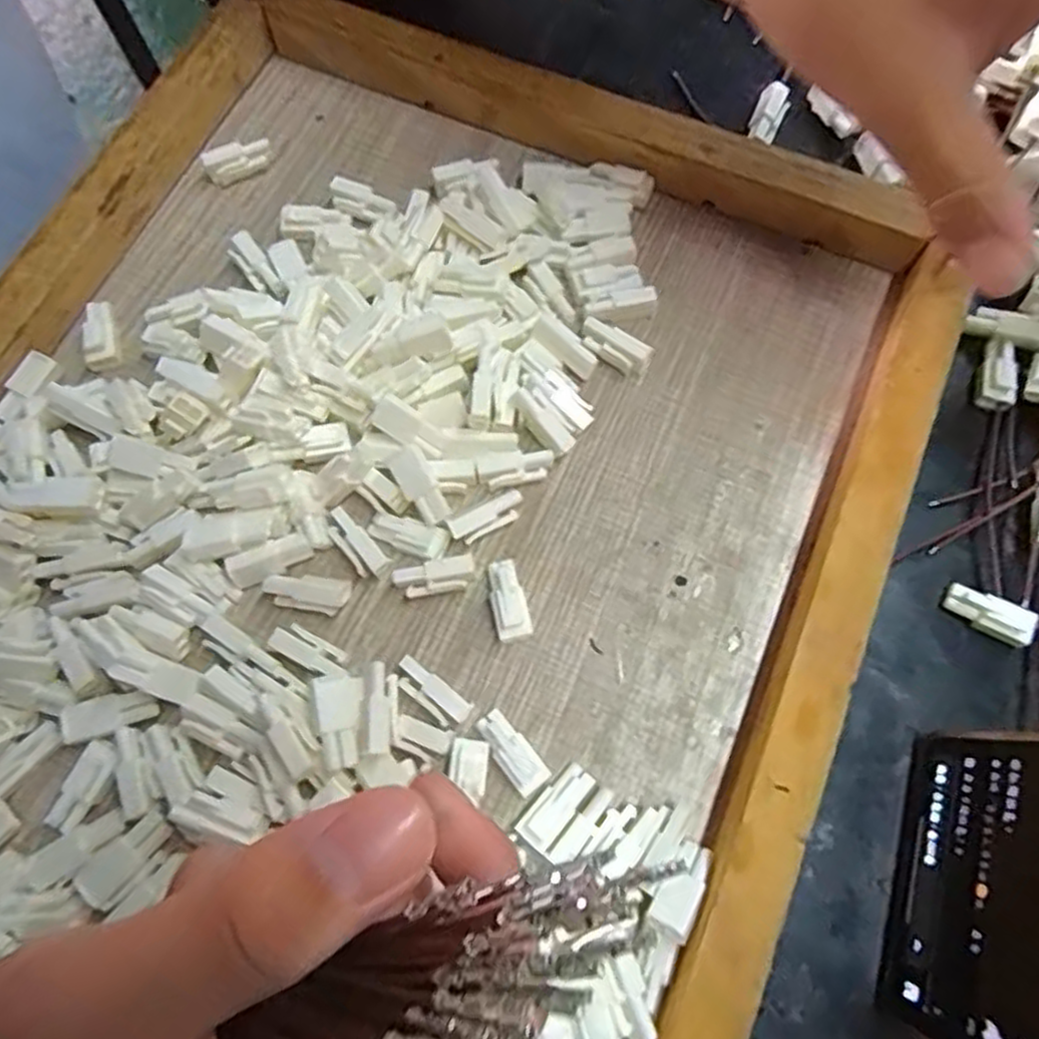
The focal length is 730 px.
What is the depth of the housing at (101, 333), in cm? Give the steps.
Endpoints: (94, 301), (103, 370)
True size ≈ 2.4 cm
Size in the image = sqrt((103 - 94)^2 + (370 - 301)^2) = 70 px
Distance from the camera = focal length * true size / size in the image = 730 * 2.4 / 70 = 25.0 cm
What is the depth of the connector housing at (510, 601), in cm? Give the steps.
Endpoints: (498, 561), (517, 640)
True size ≈ 2.5 cm
Size in the image = sqrt((517 - 498)^2 + (640 - 561)^2) = 81 px
Distance from the camera = focal length * true size / size in the image = 730 * 2.5 / 81 = 22.5 cm
